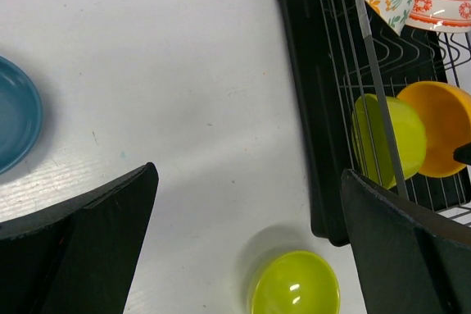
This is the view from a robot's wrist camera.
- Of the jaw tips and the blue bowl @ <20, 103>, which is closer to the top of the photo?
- The blue bowl @ <20, 103>
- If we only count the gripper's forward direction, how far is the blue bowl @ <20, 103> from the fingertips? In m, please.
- 0.128 m
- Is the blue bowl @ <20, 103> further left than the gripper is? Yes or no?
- Yes
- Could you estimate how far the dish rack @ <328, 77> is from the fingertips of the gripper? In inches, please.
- 13.0 in
